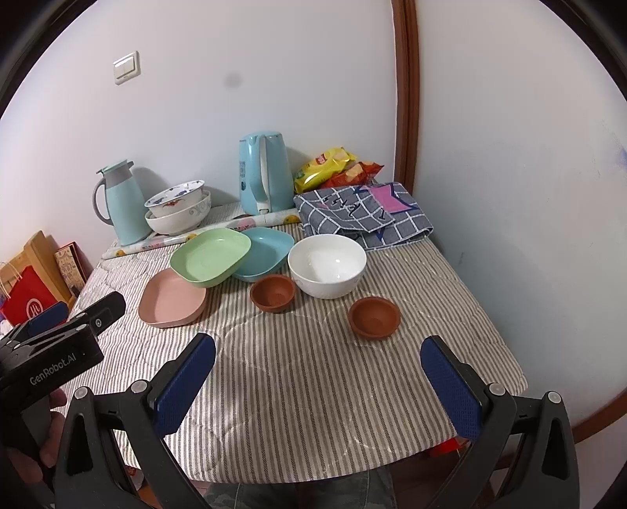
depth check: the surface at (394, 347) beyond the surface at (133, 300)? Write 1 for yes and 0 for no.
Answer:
0
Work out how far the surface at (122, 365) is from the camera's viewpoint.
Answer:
Depth: 0.282 meters.
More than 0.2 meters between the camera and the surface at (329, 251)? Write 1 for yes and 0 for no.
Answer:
1
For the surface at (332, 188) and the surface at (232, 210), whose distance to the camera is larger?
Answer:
The surface at (232, 210) sits farther back.
